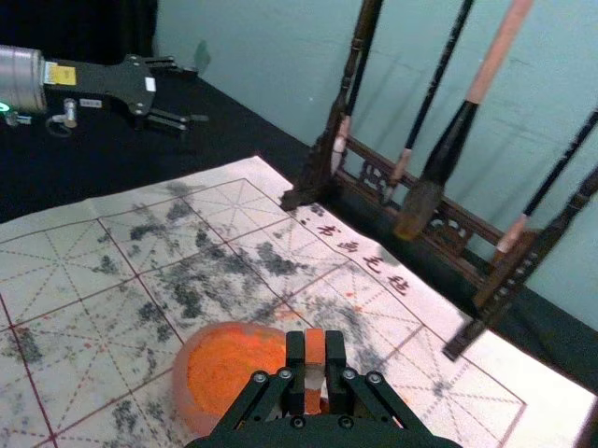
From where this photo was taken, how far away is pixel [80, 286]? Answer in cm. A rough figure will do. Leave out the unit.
33
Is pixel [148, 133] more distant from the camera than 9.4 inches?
yes
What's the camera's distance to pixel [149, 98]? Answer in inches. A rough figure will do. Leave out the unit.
14
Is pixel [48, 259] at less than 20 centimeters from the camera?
no
